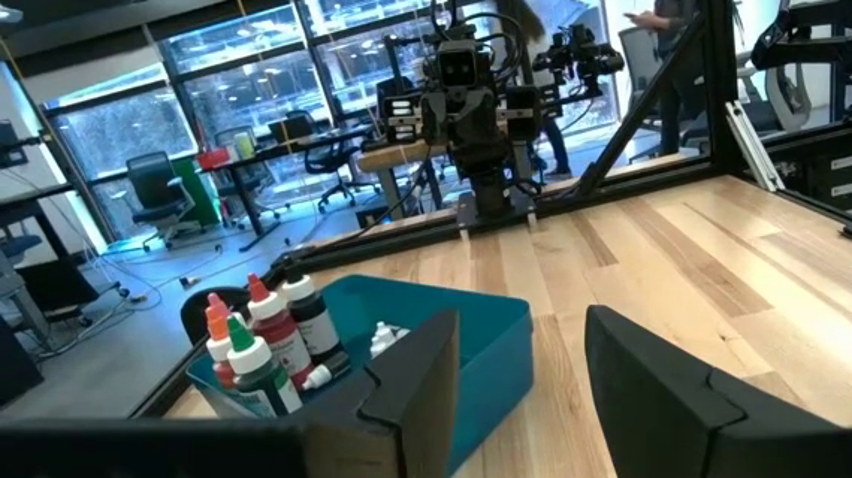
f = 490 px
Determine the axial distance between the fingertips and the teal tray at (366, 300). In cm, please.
37.8 cm
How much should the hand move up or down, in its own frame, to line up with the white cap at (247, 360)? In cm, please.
Down by 14.0 cm
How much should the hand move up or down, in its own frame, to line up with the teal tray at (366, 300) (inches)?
Down by 7.1 in
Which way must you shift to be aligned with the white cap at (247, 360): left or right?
Left
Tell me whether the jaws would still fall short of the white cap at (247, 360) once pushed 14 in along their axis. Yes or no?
No
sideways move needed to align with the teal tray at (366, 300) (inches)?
Left by 5.4 in
